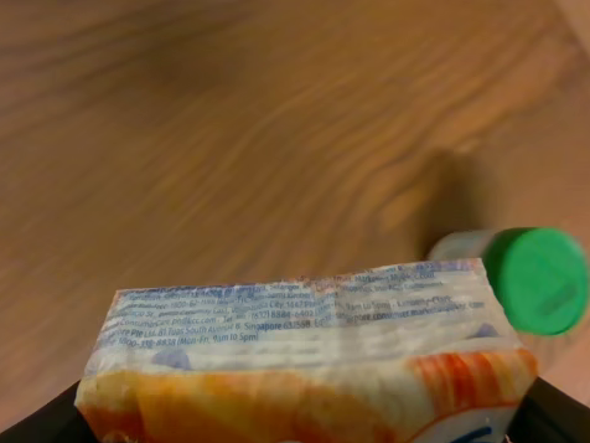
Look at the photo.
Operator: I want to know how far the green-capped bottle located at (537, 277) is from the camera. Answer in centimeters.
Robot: 24.8
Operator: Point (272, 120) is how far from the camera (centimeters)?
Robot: 29.6
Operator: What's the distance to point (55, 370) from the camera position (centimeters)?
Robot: 24.9
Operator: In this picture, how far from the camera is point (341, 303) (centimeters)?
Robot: 6.9
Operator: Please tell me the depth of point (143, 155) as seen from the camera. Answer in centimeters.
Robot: 27.1
